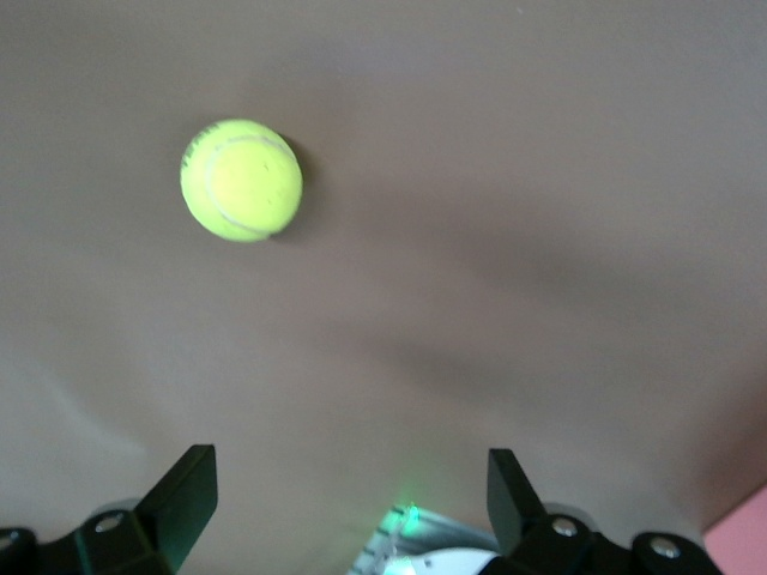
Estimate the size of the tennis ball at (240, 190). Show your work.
Real size ≈ 6.7 cm
Opposite edges: (240, 120), (240, 241)
Size in the image = 241 − 120 = 121 px
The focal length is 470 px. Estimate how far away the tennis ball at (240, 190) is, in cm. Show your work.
Depth = focal length × real size / size in the image = 470 × 6.7 / 121 = 26.0 cm
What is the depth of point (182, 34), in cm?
25.4
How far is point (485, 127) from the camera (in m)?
0.262
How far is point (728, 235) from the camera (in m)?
0.278
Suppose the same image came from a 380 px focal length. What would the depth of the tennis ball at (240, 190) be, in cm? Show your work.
Depth = focal length × real size / size in the image = 380 × 6.7 / 121 = 21.0 cm
